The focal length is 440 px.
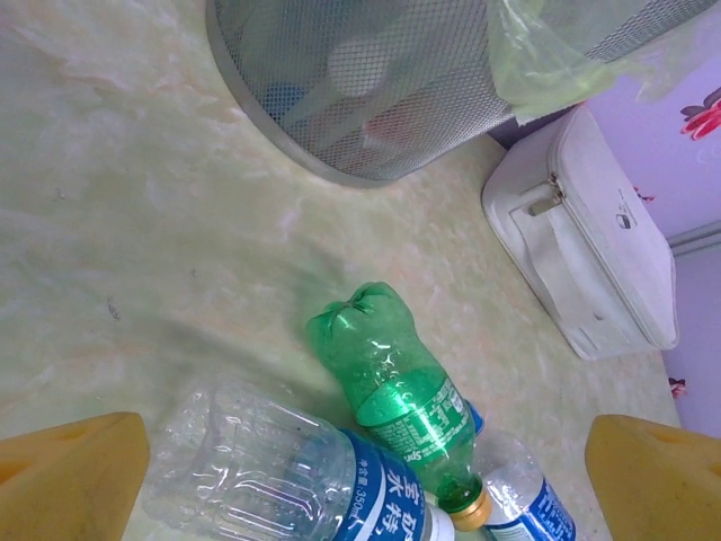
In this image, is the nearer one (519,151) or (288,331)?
(288,331)

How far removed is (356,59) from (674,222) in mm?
760

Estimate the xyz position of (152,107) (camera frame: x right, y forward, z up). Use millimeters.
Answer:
(-123, 259, 96)

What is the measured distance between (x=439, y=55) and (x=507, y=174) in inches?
10.91

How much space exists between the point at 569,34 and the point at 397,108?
0.328 feet

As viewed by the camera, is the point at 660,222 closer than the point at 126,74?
No

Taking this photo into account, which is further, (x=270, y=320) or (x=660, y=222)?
(x=660, y=222)

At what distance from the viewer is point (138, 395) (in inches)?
8.09

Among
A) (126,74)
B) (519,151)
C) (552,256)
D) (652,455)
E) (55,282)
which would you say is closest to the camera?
(652,455)

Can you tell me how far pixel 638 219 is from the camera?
1.758ft

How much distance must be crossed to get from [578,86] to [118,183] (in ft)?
0.823

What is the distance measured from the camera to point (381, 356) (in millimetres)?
245

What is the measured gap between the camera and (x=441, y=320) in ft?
1.220

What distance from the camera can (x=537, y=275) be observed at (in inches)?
18.64

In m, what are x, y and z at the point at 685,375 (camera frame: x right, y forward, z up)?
(0.555, 0.748, -0.180)

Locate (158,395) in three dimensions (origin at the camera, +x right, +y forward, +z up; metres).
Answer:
(-0.097, 0.211, -0.060)

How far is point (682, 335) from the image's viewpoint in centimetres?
77.1

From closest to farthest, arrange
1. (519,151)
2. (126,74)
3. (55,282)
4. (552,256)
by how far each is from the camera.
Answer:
(55,282)
(126,74)
(552,256)
(519,151)

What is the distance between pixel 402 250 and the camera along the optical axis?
36.9 centimetres

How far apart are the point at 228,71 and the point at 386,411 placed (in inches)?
9.49

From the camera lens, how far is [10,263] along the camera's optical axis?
7.46 inches

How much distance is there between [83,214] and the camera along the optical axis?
215 mm

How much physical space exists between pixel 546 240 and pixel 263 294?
308mm
